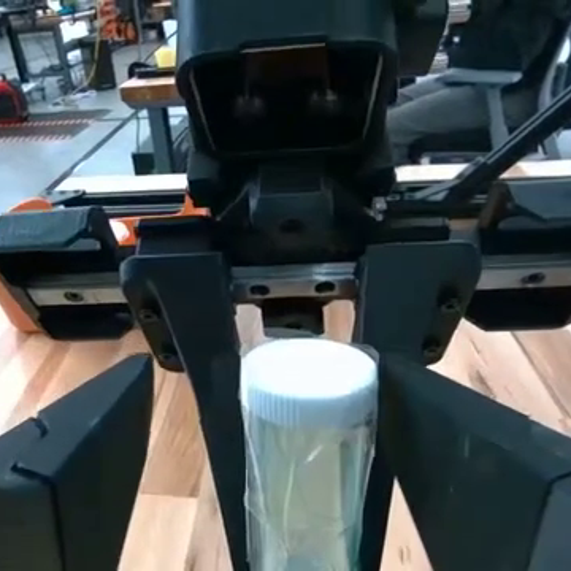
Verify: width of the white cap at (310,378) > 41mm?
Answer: no
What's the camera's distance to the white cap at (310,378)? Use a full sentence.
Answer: Seen from the camera, the white cap at (310,378) lies at a depth of 93mm.
